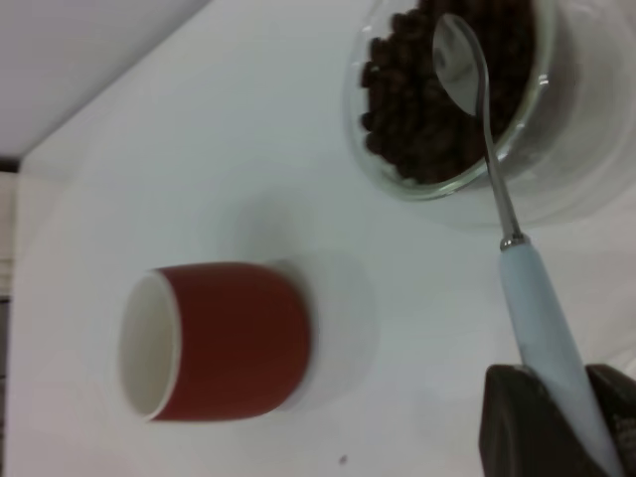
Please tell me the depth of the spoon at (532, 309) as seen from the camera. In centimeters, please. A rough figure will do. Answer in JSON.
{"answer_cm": 12}
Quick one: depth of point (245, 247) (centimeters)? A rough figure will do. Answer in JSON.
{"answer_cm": 42}
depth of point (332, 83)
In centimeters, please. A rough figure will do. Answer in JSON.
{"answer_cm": 37}
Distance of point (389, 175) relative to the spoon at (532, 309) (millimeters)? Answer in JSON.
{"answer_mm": 110}
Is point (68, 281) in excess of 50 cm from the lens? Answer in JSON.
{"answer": true}
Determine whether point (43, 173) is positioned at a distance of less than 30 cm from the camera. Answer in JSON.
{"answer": false}
